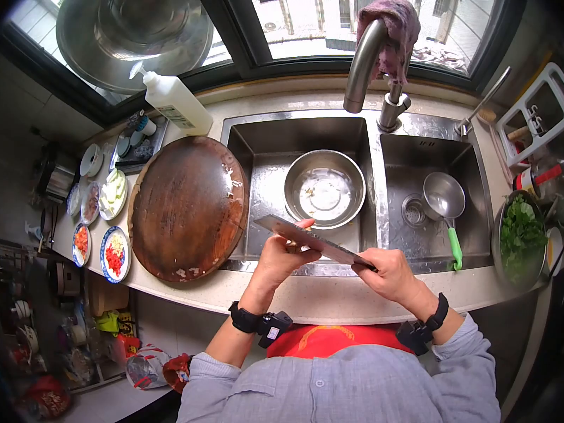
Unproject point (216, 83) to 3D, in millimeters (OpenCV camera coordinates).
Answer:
(-203, -396, 563)

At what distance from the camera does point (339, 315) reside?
401mm

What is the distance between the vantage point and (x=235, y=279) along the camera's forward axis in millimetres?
464

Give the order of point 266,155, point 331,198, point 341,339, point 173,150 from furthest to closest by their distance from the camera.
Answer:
point 266,155 > point 331,198 > point 173,150 > point 341,339

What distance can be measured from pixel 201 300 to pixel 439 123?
0.791 metres

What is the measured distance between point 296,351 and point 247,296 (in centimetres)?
14.4

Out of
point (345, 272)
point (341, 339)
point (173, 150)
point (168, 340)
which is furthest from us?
point (168, 340)

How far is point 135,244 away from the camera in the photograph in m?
0.495

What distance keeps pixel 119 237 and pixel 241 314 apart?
542mm

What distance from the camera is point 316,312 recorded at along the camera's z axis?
16.25 inches

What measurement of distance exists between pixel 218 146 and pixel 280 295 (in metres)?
0.377

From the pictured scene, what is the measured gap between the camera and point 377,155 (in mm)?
468

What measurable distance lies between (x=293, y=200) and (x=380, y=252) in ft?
1.219

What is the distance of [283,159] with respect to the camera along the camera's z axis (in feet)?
2.355

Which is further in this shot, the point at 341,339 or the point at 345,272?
the point at 345,272

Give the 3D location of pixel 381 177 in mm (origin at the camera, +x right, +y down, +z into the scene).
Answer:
(224, -77, 450)

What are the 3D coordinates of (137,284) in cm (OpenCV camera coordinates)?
(-43.1, 21.9, 51.7)

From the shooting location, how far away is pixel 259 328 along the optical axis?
0.315 m

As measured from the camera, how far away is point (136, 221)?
512 mm

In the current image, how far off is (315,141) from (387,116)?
0.978 ft

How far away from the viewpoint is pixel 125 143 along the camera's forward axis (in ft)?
2.075

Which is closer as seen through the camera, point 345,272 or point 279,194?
point 345,272

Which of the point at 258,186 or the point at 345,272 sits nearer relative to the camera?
the point at 345,272
